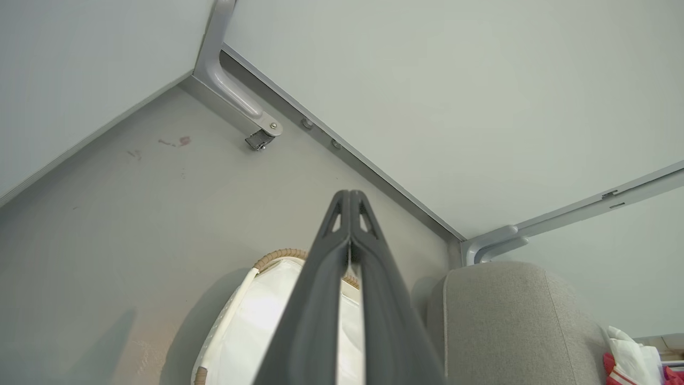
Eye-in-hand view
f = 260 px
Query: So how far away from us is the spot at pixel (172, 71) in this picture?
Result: I'd estimate 43.6 cm.
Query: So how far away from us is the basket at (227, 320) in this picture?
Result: I'd estimate 27.8 cm.
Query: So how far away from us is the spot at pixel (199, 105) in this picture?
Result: I'd estimate 56.8 cm.
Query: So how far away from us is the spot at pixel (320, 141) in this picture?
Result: I'd estimate 76.2 cm.
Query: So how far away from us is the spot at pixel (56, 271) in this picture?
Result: I'd estimate 32.1 cm.
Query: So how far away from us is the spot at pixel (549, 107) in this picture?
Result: I'd estimate 52.9 cm.
